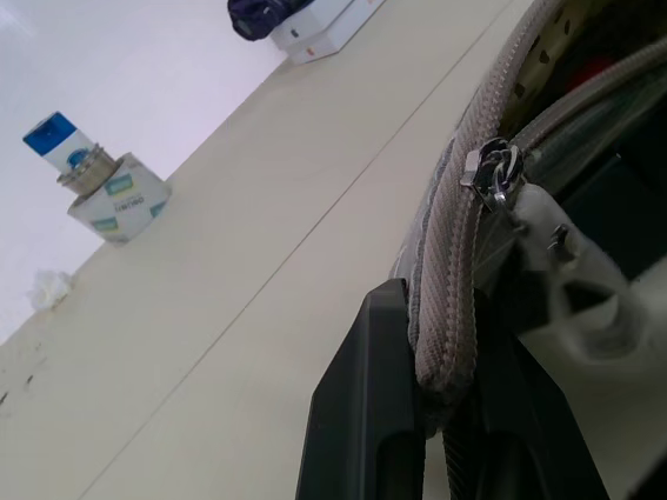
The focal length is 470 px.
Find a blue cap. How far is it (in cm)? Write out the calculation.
Position in the image: (48, 134)
Opposite edges: (32, 147), (66, 120)
Span in the image = √((66 − 32)² + (147 − 120)²) = 43 px
Actual span ≈ 4.1 cm
Depth = focal length × actual span / span in the image = 470 × 4.1 / 43 = 44.8 cm
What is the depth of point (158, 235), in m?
0.474
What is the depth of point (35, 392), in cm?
39.3
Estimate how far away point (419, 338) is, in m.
0.066
